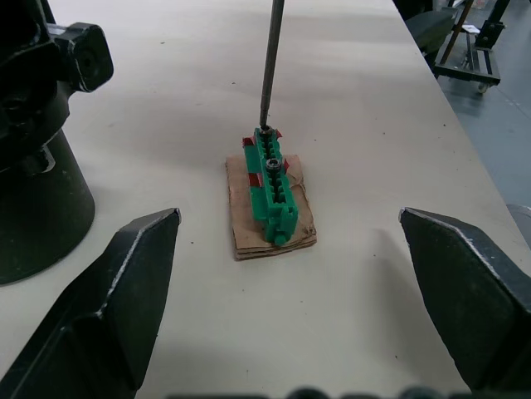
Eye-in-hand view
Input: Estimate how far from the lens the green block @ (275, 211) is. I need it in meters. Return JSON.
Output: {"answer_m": 0.098}
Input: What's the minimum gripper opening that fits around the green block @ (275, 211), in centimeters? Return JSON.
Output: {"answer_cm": 1.3}
